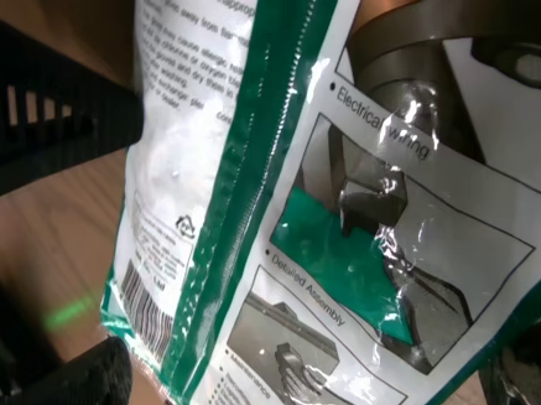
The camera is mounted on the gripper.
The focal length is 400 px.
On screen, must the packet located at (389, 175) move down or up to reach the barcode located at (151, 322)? down
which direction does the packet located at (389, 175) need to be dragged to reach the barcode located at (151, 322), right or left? left
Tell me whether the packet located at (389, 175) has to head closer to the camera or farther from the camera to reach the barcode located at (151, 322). farther
